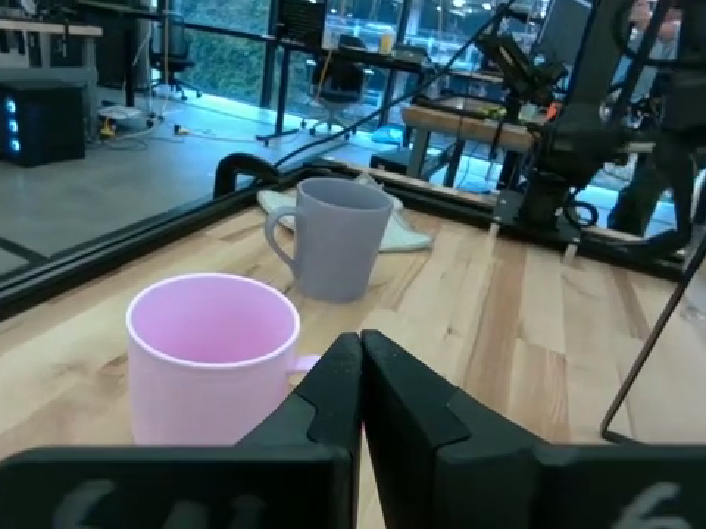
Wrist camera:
**Need depth of the spot at (x=100, y=221) from the camera.**
The spot at (x=100, y=221) sits about 2.330 meters away.

**From the camera, how far is the spot at (x=700, y=147)?**
Depth: 0.402 meters.

**At what distance from the camera does the spot at (x=602, y=362) appear?**
I'd say 0.449 meters.

**Tell me which of the spot at (x=196, y=225) and the spot at (x=509, y=157) sits nearer to the lens.**
The spot at (x=196, y=225) is nearer the lens.

**how about the spot at (x=687, y=21), is it farther than 1 meter from the camera
Answer yes or no.**
no

**How far does the camera sit from the spot at (x=43, y=91)?**
2.678 meters.

